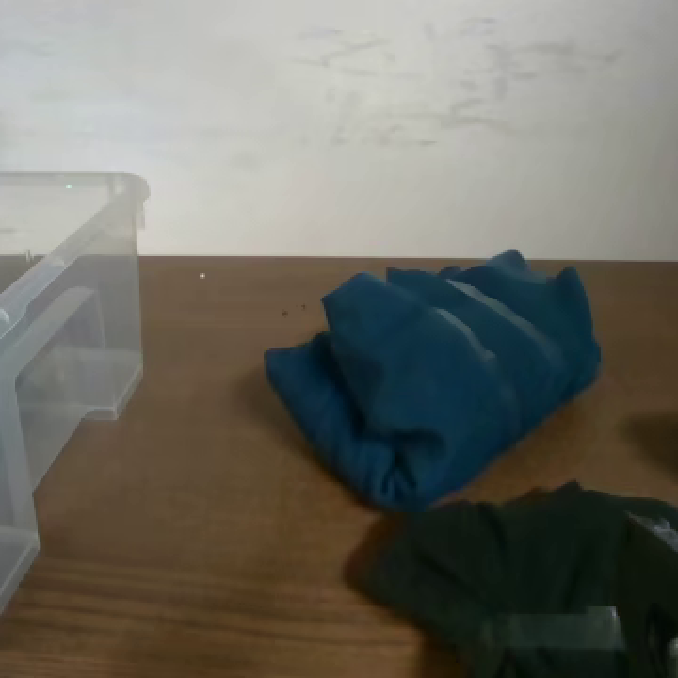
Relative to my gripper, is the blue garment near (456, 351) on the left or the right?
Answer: For the blue garment near (456, 351), it's right.
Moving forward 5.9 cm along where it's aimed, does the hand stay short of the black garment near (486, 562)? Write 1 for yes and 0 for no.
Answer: 1
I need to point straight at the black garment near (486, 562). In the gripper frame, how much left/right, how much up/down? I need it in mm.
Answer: Move the gripper 91 mm to the right and 121 mm down.
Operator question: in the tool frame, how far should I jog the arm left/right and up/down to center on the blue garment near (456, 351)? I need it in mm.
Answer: To center the blue garment near (456, 351) on the tool axis, the gripper moves 92 mm to the right and 62 mm down.
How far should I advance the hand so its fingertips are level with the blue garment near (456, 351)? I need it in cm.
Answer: 20.3 cm more.
